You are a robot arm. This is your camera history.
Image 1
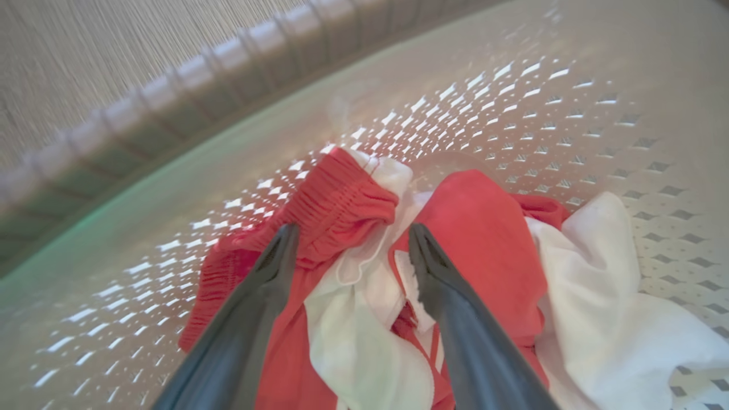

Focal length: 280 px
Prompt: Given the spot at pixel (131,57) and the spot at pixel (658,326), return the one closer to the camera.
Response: The spot at pixel (658,326)

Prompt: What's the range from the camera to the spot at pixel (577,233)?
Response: 5 in

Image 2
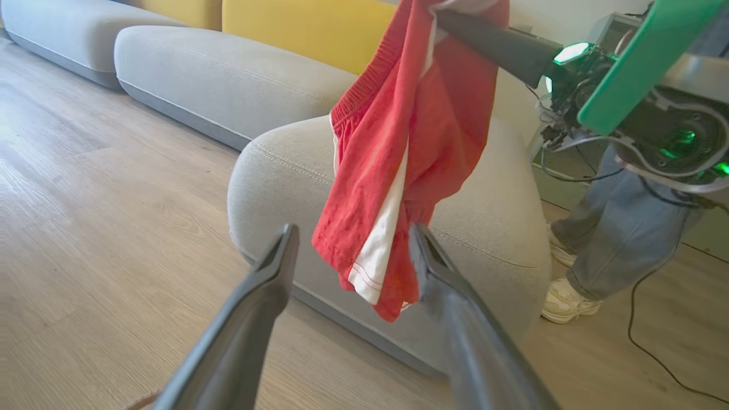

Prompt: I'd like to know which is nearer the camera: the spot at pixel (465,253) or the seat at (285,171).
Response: The spot at pixel (465,253)

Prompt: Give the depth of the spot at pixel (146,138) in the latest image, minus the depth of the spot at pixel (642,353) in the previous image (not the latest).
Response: 37 in

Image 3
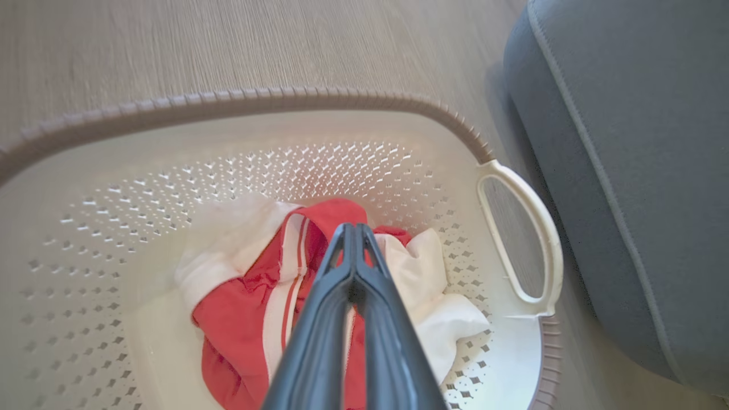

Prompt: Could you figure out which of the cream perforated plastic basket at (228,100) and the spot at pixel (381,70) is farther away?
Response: The spot at pixel (381,70)

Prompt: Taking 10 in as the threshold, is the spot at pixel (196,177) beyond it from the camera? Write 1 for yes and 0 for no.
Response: 0

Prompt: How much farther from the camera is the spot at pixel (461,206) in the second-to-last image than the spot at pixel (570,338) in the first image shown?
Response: 11 in

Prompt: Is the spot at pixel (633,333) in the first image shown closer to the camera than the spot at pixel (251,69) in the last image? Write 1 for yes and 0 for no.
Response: 1

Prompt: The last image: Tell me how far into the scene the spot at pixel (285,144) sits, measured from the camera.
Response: 8 in

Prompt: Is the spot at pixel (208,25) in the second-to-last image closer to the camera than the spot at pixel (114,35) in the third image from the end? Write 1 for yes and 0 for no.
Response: 0

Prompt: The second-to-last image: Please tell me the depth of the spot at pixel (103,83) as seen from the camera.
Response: 52 in

